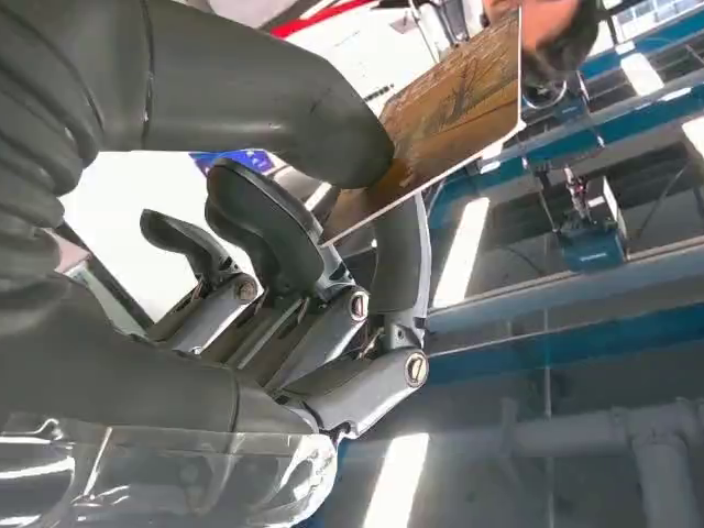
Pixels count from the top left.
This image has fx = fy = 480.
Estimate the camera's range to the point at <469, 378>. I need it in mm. 2336 millimeters, roughly.
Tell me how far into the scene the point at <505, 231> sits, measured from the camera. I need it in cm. 351.9 centimeters or so.
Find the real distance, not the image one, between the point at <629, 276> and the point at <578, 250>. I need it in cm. 32.2 centimeters
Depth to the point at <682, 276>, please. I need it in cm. Roughly 209.5 centimeters.
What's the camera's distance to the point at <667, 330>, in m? The camera is 1.911 meters from the point at <667, 330>.
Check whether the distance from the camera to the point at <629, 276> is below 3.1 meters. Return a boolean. True
